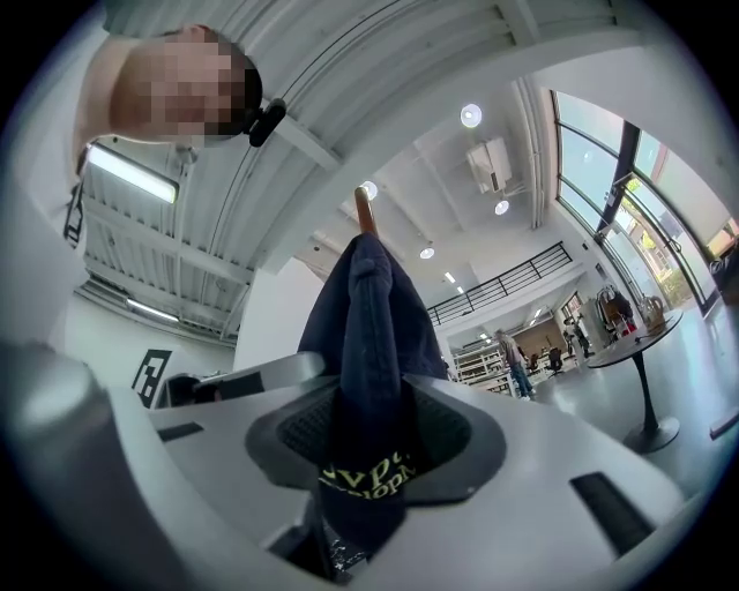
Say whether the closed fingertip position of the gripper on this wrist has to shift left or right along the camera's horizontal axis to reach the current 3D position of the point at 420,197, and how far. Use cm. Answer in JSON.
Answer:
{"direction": "right", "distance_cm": 158.3}

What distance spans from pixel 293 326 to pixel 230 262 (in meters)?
1.257

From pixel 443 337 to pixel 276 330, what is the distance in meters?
5.243

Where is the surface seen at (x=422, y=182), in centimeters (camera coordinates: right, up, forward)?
(152.0, 317.5, 449.5)

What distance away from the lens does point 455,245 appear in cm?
600.4

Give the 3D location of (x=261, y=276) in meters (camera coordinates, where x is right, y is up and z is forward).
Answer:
(-1.284, 0.182, 1.874)

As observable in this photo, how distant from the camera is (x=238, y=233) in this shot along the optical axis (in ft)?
5.557

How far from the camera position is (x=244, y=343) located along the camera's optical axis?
4.726 feet

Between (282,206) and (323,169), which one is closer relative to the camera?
(323,169)

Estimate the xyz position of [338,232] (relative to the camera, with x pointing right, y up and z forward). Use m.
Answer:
(-1.099, 2.108, 5.970)

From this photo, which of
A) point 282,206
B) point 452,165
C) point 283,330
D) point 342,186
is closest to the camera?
point 342,186

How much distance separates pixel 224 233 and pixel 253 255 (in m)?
0.463

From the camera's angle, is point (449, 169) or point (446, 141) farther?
point (449, 169)

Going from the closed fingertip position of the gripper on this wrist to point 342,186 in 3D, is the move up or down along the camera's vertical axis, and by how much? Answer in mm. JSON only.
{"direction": "up", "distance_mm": 889}

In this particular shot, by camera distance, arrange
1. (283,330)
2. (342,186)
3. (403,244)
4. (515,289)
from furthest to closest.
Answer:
(403,244), (515,289), (283,330), (342,186)

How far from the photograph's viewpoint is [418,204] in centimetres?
511.0

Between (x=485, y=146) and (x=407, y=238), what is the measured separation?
3835 millimetres

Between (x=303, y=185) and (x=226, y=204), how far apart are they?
83.5 centimetres

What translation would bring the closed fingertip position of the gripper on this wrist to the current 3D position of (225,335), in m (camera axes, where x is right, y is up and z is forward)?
(-3.424, -0.986, 3.297)

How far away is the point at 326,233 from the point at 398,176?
3095mm

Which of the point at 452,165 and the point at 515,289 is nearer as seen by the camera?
the point at 452,165

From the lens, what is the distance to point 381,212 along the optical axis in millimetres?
5293

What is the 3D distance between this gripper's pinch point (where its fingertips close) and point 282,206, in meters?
1.914

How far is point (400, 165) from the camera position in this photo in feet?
13.179

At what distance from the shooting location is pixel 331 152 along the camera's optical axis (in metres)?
1.124

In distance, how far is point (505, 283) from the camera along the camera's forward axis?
4.793 meters

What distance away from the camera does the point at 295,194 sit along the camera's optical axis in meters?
1.476
